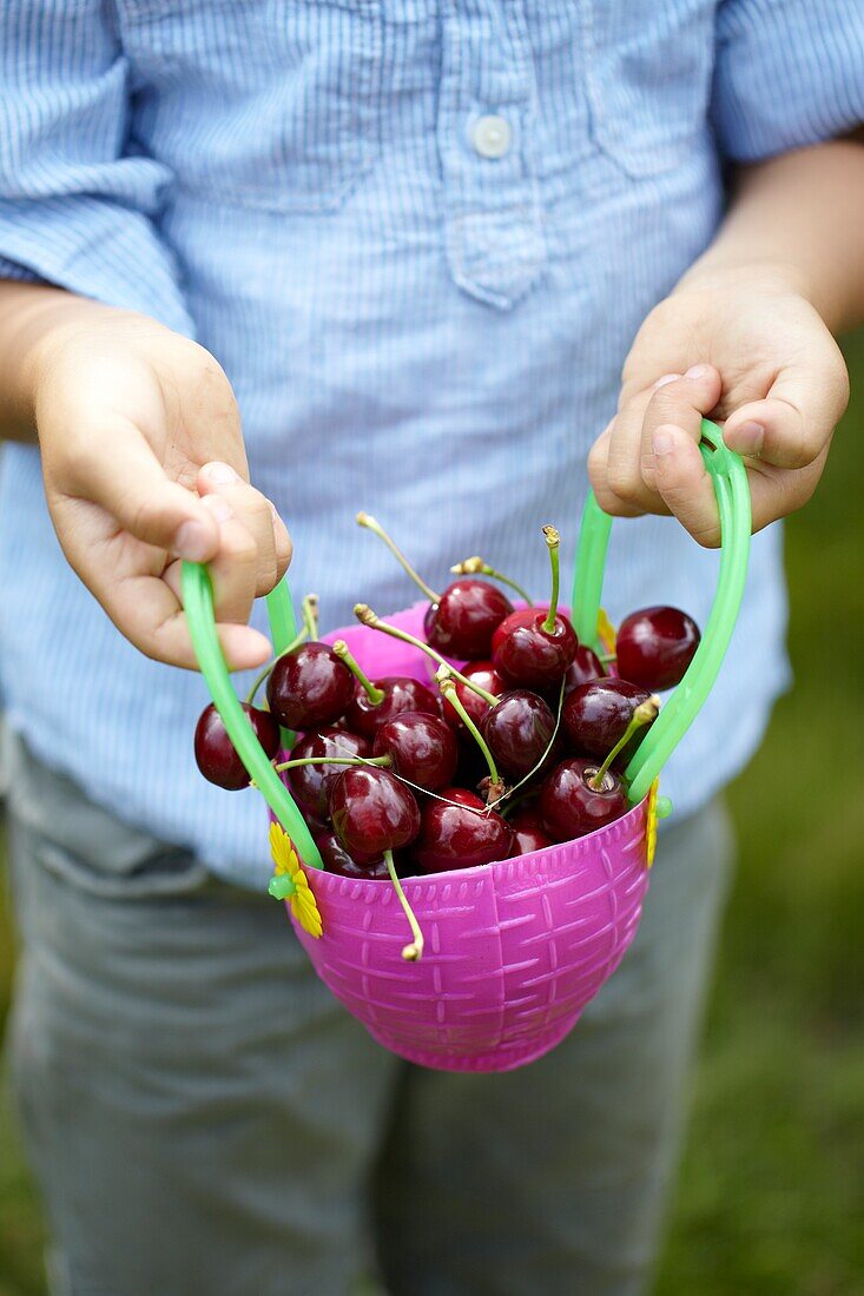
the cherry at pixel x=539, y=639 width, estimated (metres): 0.020
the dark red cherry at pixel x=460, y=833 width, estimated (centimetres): 2.5
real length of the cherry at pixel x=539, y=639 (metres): 0.043
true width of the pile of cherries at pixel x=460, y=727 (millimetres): 133
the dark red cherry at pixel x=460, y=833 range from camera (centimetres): 56.4
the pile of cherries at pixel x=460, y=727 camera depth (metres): 0.603
